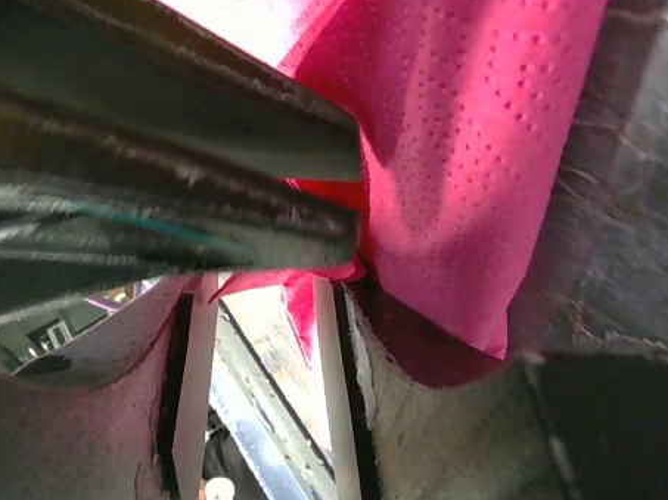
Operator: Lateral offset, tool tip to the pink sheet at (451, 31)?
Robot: 0.021 metres right.
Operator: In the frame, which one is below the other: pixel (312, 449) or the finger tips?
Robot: Pixel (312, 449).
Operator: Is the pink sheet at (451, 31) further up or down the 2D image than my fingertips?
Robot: Up.
